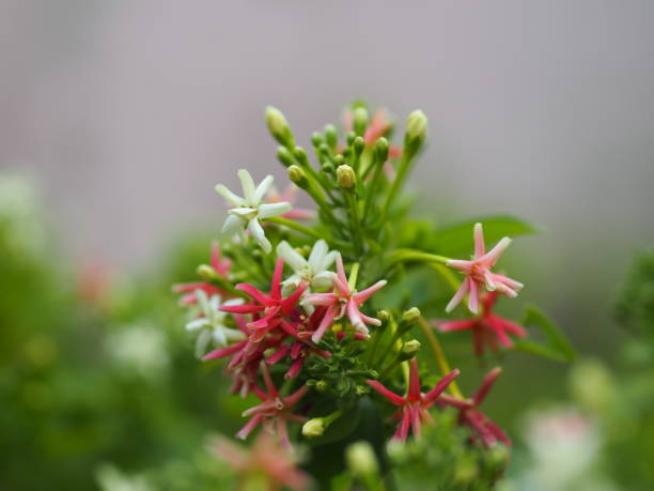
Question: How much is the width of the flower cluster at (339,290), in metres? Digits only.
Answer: 0.117

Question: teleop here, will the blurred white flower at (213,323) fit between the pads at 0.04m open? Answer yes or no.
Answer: yes

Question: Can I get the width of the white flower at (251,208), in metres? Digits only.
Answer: 0.030

